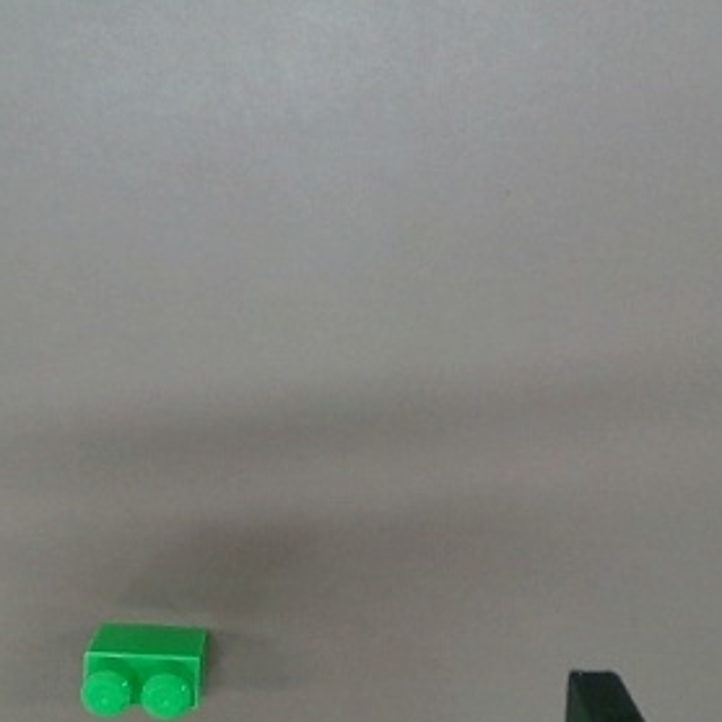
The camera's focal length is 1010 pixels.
What gripper opening do I need for the green brick?
a: 11 cm b: 29 cm c: 6 cm d: 17 cm
c: 6 cm
From where this photo was taken, how far away is the green brick?
a: 128 cm b: 54 cm c: 83 cm d: 197 cm
b: 54 cm
